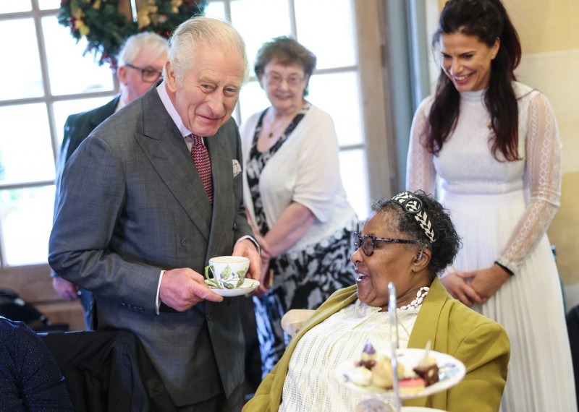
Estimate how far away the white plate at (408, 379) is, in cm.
118.8
